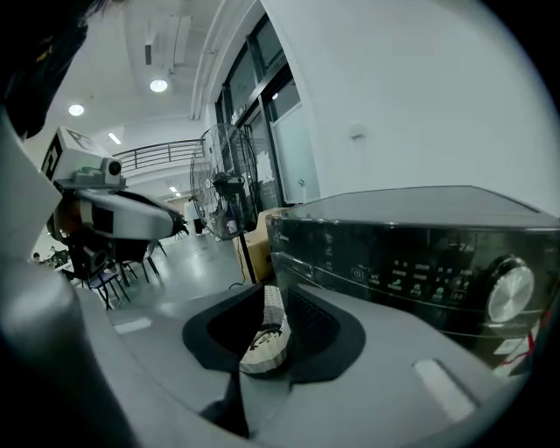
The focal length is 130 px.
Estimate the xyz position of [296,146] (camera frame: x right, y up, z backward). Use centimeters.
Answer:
(22.6, 93.8, -152.8)

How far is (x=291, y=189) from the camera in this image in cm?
183.3

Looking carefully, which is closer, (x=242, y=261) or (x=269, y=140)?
(x=242, y=261)

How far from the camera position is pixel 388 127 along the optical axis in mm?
525

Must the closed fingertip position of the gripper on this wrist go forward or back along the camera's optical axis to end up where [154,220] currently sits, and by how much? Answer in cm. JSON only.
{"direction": "back", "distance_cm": 2.4}

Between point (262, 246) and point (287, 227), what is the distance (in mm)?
1013

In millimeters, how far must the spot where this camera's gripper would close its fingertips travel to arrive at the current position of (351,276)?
140

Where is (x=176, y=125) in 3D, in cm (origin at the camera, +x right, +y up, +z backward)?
(-367.4, 345.4, -344.1)

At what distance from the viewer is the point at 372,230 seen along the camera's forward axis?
0.142m

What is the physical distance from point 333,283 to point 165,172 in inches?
211.69

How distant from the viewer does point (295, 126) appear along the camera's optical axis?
1430 mm

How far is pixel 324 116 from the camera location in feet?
2.677

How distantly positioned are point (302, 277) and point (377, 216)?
206 millimetres

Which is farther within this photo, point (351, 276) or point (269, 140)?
point (269, 140)

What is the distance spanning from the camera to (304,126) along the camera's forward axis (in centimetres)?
133.0

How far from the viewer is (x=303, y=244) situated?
25.9 cm

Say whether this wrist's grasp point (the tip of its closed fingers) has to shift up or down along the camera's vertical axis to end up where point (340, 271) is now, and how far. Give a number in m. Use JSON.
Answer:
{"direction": "down", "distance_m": 0.028}

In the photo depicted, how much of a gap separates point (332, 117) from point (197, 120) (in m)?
5.535

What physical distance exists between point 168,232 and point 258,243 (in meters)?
1.175

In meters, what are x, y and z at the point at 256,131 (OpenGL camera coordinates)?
(-0.378, 1.585, -2.072)

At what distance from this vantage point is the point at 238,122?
7.466ft

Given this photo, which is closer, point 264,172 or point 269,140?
point 269,140

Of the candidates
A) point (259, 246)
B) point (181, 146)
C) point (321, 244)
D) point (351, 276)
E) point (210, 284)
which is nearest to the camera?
point (351, 276)

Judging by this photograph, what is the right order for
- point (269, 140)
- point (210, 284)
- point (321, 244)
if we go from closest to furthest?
point (321, 244), point (210, 284), point (269, 140)

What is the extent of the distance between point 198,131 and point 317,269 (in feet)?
19.292

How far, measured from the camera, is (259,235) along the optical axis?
144.2 cm

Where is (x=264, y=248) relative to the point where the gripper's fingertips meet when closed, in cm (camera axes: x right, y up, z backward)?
(-12.6, -22.1, -118.0)
